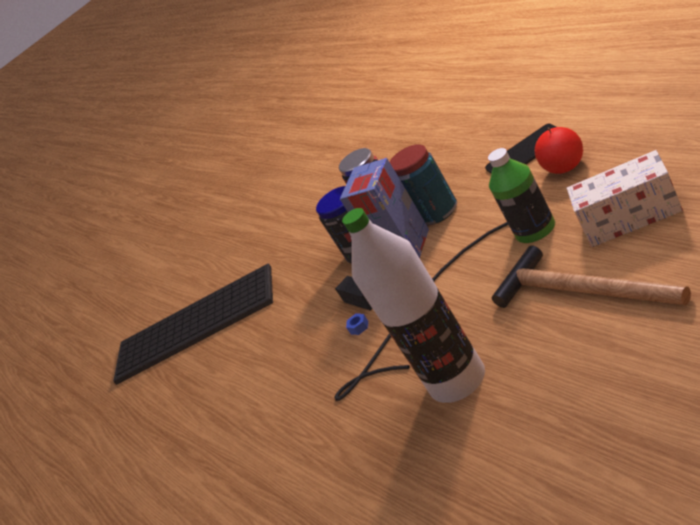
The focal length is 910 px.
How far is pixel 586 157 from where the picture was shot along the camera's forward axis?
1.567 m

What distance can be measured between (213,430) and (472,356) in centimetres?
48.8

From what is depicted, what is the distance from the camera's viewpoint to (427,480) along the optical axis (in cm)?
118.4

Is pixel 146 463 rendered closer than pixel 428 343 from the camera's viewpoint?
No

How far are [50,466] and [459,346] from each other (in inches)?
34.14

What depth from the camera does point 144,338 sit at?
6.024 ft

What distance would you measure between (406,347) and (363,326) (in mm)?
282

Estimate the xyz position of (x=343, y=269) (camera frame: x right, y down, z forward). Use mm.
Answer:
(-12, 12, 1688)

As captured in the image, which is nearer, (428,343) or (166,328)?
(428,343)

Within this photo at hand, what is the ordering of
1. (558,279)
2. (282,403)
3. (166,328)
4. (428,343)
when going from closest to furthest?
1. (428,343)
2. (558,279)
3. (282,403)
4. (166,328)

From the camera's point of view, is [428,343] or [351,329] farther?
[351,329]

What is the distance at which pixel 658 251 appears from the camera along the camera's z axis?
4.249 ft

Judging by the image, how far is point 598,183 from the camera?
1.361 m

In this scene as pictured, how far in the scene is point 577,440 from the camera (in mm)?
1111

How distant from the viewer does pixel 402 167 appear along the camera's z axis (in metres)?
1.583

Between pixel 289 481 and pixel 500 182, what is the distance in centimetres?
55.2

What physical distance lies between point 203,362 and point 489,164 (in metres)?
0.645

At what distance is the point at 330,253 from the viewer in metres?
1.757

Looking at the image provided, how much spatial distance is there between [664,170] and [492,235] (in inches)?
12.62

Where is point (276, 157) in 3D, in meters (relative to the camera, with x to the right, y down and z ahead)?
(-0.182, -0.260, 2.250)

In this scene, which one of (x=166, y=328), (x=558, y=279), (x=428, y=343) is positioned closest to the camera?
(x=428, y=343)

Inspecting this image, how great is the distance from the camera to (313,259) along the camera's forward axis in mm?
1771

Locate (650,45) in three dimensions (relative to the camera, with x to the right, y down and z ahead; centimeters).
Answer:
(57.5, -41.4, 174.4)
